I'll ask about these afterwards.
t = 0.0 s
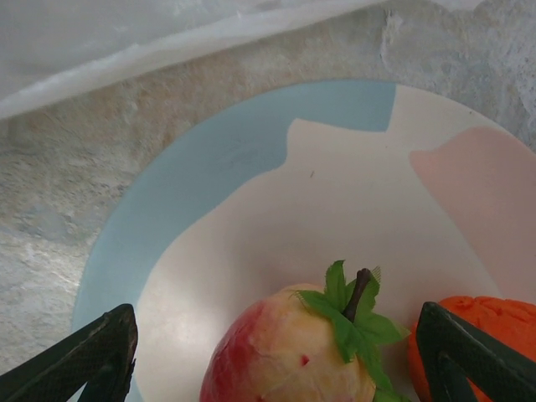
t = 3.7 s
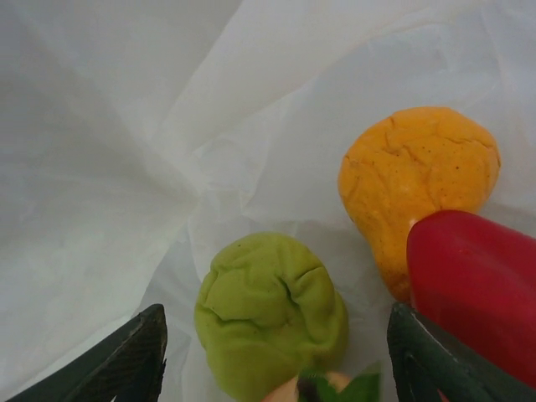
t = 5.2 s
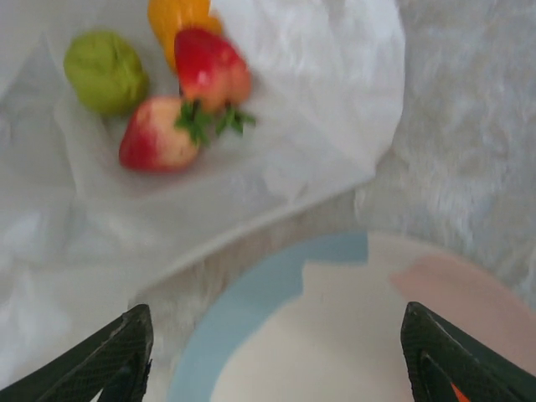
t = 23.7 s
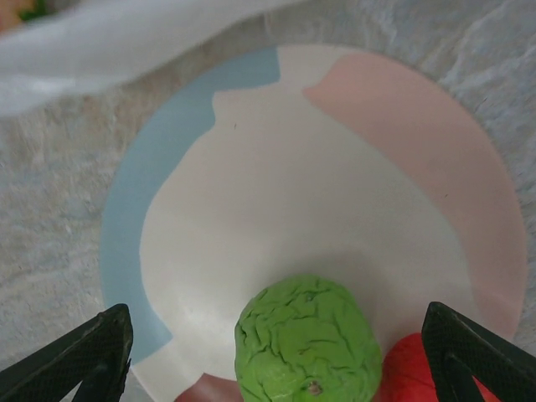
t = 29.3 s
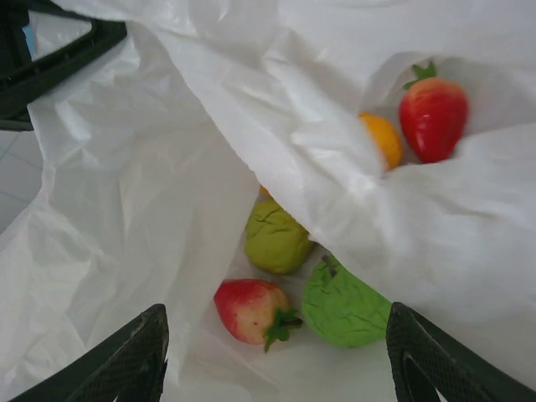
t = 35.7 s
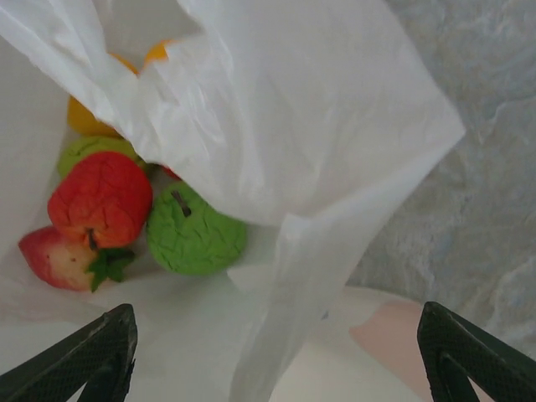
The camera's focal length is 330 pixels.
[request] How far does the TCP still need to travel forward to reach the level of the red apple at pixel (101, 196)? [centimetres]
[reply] approx. 11 cm
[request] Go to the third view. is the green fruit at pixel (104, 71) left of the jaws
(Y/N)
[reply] Y
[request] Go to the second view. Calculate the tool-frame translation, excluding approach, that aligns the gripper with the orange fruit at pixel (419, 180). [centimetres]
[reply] right: 5 cm, up: 2 cm
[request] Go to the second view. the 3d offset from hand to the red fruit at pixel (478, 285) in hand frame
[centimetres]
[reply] right: 6 cm, up: 1 cm, forward: 1 cm
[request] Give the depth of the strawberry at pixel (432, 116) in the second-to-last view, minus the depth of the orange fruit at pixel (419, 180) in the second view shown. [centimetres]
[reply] 14 cm
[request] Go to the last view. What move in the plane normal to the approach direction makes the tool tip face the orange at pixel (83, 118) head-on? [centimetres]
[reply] left: 16 cm, up: 2 cm
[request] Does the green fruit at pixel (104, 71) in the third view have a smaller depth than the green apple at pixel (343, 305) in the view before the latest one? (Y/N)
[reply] N
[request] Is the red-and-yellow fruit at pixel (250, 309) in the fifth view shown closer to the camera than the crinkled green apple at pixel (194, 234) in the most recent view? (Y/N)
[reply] N
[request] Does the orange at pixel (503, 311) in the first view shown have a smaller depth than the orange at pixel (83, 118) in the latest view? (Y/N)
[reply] Y
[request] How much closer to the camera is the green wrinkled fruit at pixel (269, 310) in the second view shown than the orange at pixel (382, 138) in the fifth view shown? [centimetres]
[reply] 16 cm
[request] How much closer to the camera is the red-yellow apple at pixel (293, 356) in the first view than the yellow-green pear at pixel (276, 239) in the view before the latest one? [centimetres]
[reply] 19 cm
